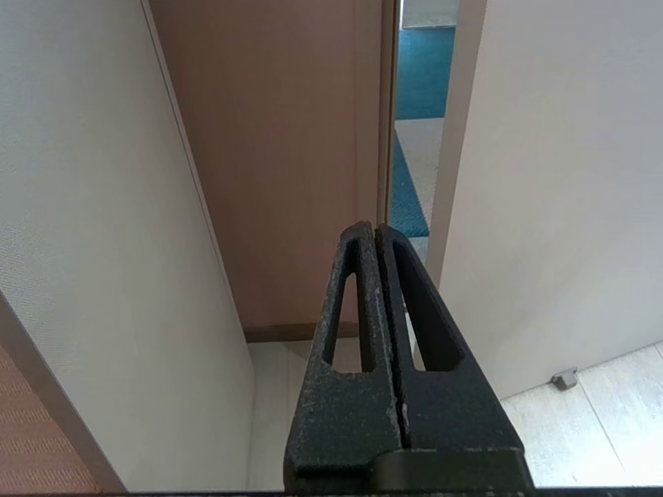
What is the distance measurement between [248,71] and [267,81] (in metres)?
0.033

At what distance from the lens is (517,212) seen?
524 mm

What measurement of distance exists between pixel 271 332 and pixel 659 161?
2.614 ft

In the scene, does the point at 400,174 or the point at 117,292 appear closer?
the point at 117,292

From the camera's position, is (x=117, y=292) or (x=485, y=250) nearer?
(x=117, y=292)

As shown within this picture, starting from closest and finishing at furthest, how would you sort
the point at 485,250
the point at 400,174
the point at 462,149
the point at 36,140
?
the point at 36,140 < the point at 462,149 < the point at 485,250 < the point at 400,174

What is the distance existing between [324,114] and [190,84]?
211 mm

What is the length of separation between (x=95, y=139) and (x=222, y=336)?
16.62 inches

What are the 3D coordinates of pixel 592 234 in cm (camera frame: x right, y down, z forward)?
(34.8, -1.9, 59.0)

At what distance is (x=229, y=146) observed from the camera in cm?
74.2

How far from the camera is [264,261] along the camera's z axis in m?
0.912

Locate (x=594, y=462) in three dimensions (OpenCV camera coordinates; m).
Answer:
(0.462, 0.378, 0.771)

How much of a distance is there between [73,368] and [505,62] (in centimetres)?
43.1

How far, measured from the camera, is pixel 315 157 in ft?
2.553

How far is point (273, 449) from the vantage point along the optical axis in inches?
33.01

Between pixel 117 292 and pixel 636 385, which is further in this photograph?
pixel 636 385

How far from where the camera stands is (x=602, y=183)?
0.531 metres

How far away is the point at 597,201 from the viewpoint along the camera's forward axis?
549mm

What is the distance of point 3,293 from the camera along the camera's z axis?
0.831 feet

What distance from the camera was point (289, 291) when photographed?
0.977 metres

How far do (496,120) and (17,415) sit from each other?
55.0cm

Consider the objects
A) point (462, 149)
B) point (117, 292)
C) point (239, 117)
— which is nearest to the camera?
point (117, 292)

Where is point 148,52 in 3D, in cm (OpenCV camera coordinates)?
(-21.5, -23.1, 52.4)
